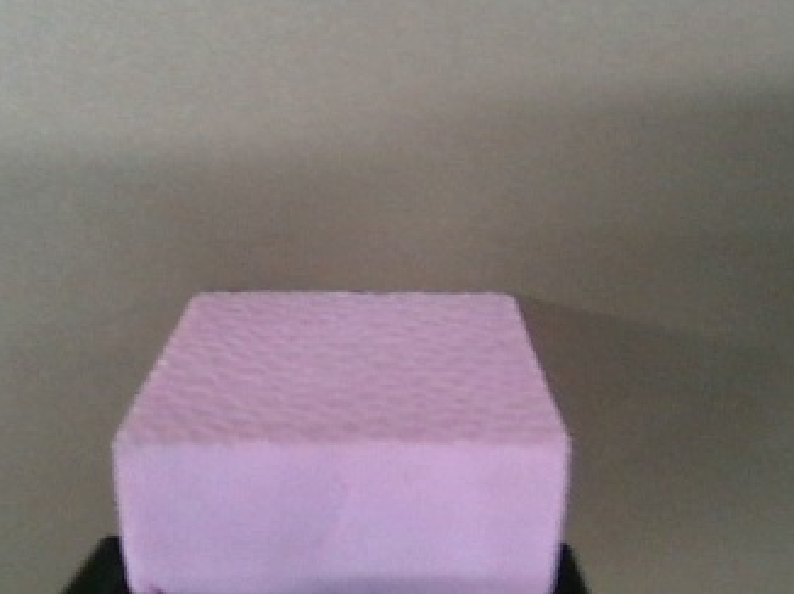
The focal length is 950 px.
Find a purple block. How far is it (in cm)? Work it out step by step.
Position in the image: (342, 461)
Edges: (126, 554), (555, 559)
Apparent span = √((555 − 126)² + (559 − 554)²) = 429 px
Actual span ≈ 5.7 cm
Distance from the camera = focal length × actual span ÷ apparent span = 950 × 5.7 ÷ 429 = 12.6 cm
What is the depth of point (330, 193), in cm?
17.1
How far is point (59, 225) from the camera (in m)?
0.172
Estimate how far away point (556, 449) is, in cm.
12.2
